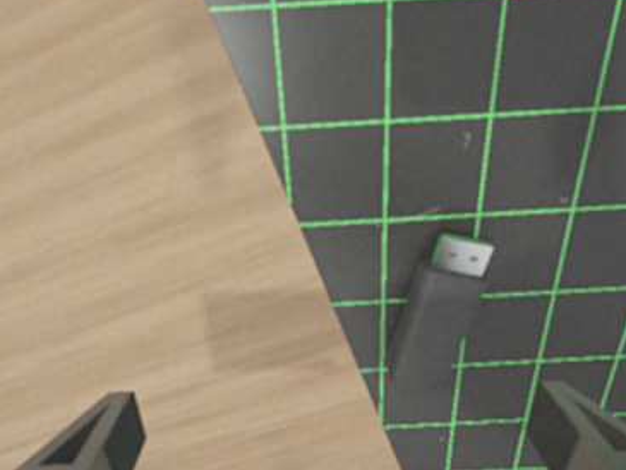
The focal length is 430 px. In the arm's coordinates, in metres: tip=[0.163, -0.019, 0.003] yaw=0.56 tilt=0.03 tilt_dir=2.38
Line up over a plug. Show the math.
Plug: pixel (438, 313)
Where the gripper would land: (327, 304)
Error right in the image ≈ 0.030 m
Error up in the image ≈ 0.003 m
Image right, in the arm's axes = (cos(yaw), sin(yaw)) = (cos(0.56), sin(0.56)) = (0.847, 0.531)
Image up, in the arm's axes = (-sin(yaw), cos(yaw)) = (-0.531, 0.847)
Move = error right × image right + error up × image up = 0.030 × (0.847, 0.531) + 0.003 × (-0.531, 0.847) = (0.024, 0.018) m
Target = tip + move = (0.163, -0.019) + (0.024, 0.018) = (0.187, -0.001) m
Distance to move = √(0.024² + 0.018²) = 0.030 m
Lined up before the move (within 0.02 m)? 0.030 ≥ 0.02, so no
